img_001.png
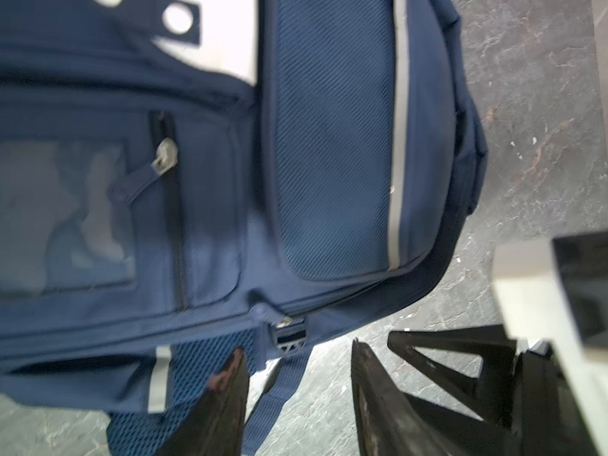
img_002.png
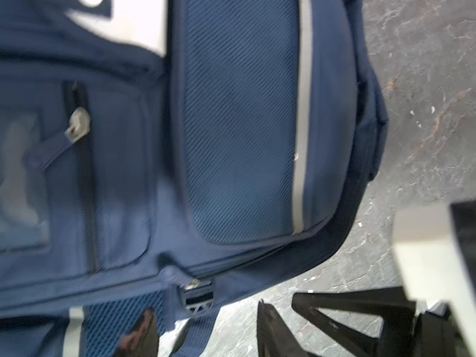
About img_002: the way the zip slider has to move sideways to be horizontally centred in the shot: right.
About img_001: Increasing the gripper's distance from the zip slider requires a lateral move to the right.
